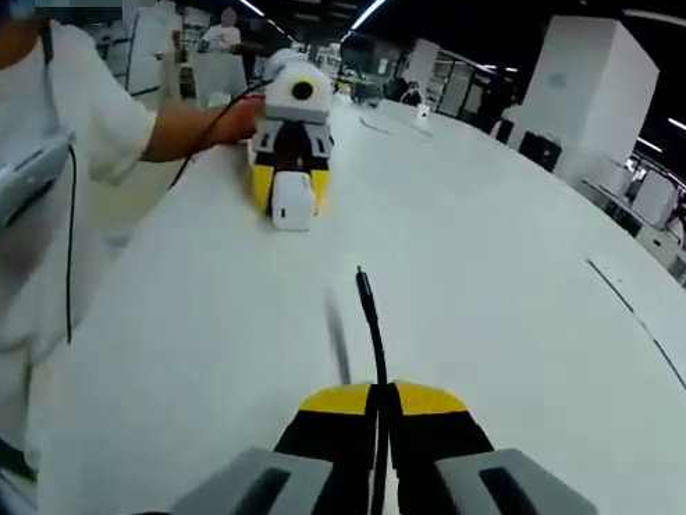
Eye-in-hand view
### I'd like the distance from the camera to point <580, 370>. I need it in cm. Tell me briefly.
Point <580, 370> has a depth from the camera of 16.9 centimeters.

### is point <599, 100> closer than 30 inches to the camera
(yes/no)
No.

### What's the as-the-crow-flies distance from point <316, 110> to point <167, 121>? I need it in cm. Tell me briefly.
The segment joining point <316, 110> and point <167, 121> has a length of 24.5 centimeters.

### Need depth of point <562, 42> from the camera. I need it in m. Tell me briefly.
The distance between the lens and point <562, 42> is 1.853 meters.

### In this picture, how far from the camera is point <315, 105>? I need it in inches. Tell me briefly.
In this image, the depth of point <315, 105> is roughly 11.5 inches.

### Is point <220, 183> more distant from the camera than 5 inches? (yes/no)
Yes.

